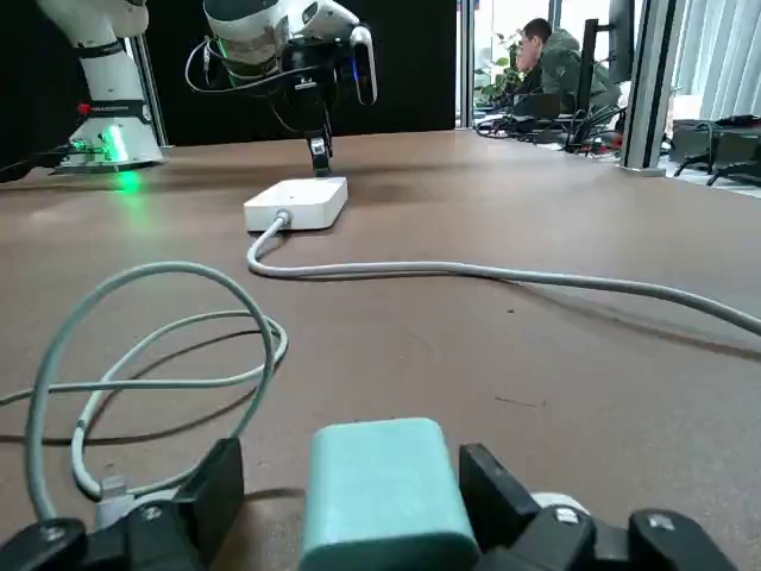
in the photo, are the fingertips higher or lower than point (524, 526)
Higher.

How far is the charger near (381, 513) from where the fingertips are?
1.9 in.

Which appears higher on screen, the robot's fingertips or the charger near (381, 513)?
The robot's fingertips.

